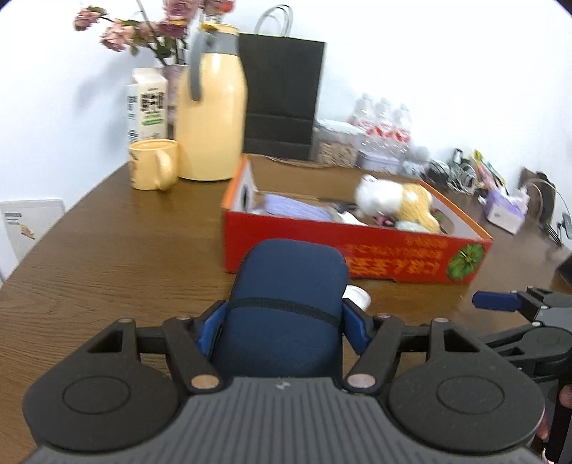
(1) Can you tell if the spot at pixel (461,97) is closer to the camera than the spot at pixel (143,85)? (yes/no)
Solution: No.
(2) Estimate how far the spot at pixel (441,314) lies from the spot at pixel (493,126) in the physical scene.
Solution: Around 97.7 cm.
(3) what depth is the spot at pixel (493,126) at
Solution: Around 74.3 cm.
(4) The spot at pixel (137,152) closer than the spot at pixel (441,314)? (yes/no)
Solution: No.
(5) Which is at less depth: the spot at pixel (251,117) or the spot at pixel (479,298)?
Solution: The spot at pixel (479,298).
